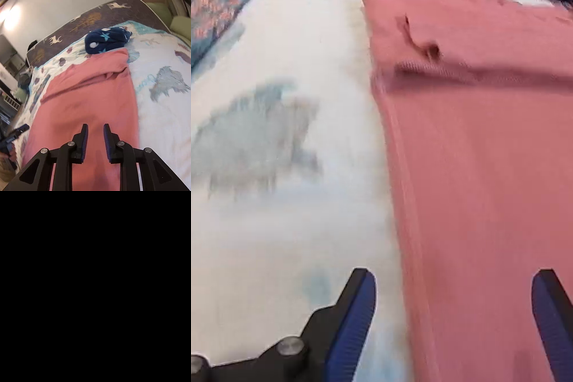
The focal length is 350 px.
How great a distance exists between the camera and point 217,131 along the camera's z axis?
210 mm

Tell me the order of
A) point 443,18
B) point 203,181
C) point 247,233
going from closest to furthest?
point 247,233 → point 203,181 → point 443,18

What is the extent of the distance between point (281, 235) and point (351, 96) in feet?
0.346

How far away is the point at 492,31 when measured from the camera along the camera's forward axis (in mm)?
282

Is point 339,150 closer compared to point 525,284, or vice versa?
point 525,284

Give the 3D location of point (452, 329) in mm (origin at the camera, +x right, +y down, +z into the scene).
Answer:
(25, 53, 126)

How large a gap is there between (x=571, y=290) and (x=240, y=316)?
0.142m

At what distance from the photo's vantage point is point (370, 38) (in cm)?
26.2

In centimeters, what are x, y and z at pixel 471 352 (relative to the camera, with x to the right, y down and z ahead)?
(3.1, 6.1, 12.0)

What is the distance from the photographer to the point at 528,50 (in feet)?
0.842

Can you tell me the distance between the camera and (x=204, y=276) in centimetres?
14.7

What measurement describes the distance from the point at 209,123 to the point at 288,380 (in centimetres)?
19.5

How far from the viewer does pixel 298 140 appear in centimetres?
19.7

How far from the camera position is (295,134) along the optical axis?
0.200 metres

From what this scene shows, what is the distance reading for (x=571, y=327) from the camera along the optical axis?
76mm

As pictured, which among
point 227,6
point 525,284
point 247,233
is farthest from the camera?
point 227,6

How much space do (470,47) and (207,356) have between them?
24.9 centimetres

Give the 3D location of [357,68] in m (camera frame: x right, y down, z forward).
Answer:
(-0.020, -0.088, 0.245)

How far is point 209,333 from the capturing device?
0.425 feet

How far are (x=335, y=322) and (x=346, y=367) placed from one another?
0.012m

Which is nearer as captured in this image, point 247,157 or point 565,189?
point 565,189

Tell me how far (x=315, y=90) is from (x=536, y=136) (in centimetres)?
14.5

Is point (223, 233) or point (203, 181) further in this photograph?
point (203, 181)
